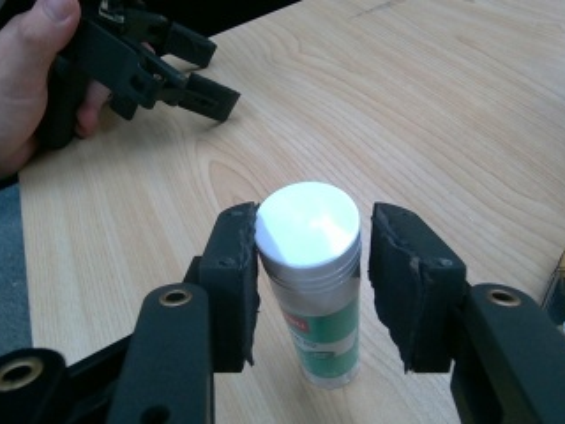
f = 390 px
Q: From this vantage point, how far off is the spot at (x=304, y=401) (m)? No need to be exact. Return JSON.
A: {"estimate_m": 0.15}
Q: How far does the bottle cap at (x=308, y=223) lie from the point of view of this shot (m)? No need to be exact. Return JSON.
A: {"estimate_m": 0.09}
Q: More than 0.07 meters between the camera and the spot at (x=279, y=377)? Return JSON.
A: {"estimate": true}
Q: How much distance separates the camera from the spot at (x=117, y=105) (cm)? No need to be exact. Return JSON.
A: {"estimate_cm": 27}
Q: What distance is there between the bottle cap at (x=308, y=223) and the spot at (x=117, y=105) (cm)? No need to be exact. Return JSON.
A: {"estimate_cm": 23}
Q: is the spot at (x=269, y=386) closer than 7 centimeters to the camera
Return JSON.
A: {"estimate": false}
